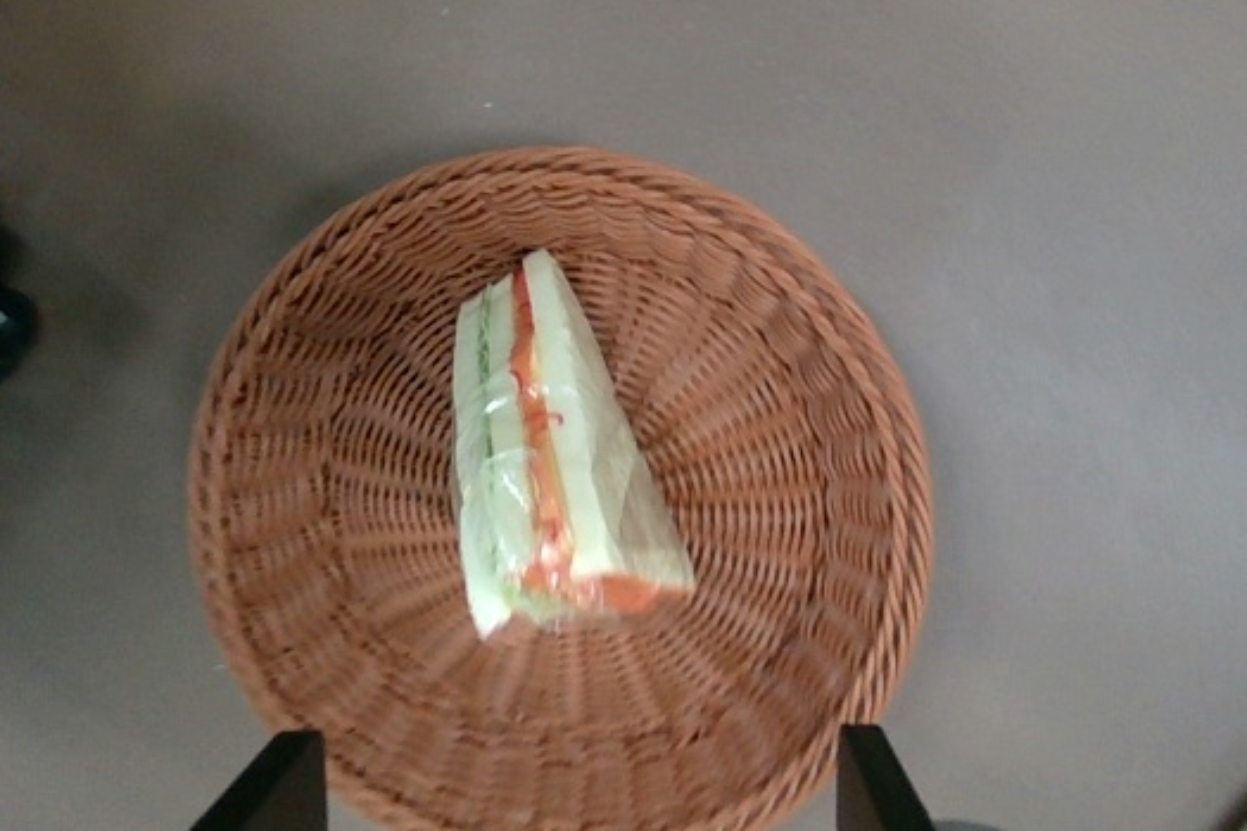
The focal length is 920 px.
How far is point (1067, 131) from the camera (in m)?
0.376
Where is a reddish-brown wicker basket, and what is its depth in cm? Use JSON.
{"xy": [633, 749], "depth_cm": 40.1}
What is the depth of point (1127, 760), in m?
0.409
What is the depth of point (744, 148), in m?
0.384
